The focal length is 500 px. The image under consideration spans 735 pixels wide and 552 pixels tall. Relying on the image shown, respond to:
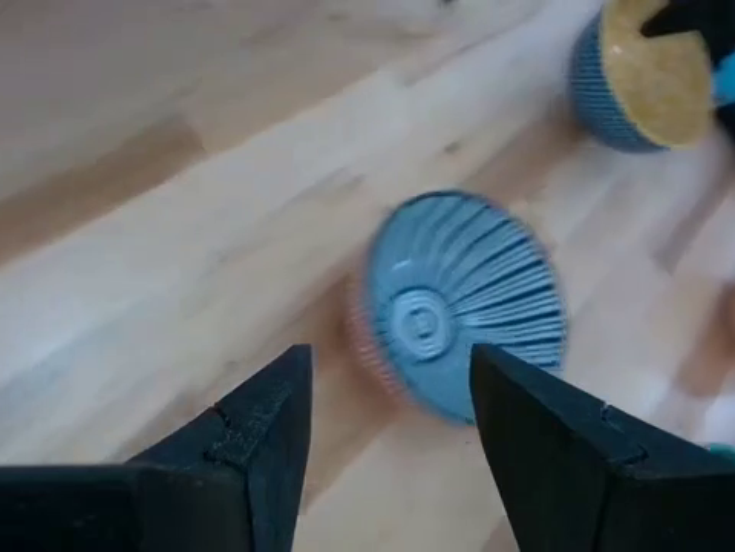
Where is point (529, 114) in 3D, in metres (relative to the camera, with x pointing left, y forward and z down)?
(-0.131, 0.410, -0.131)

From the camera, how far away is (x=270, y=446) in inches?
2.68

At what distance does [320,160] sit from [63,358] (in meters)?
0.180

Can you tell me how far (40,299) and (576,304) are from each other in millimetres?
336

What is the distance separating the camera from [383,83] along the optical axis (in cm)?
35.2

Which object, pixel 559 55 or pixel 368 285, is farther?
pixel 559 55

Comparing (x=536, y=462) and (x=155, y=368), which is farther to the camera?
(x=155, y=368)

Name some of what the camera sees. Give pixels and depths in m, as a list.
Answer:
- striped bowl [464, 324]: 0.304 m

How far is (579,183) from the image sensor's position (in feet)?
1.345

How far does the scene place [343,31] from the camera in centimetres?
35.1

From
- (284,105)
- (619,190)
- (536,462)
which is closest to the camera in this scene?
(536,462)

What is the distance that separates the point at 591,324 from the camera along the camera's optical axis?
367 millimetres

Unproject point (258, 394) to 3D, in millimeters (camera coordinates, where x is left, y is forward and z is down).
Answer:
(18, 78, 19)

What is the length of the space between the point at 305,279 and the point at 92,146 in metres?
0.131

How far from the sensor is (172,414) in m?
0.230

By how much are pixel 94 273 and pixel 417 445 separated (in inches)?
7.58

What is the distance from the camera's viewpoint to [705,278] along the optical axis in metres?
0.443

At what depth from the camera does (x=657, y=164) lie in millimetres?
465
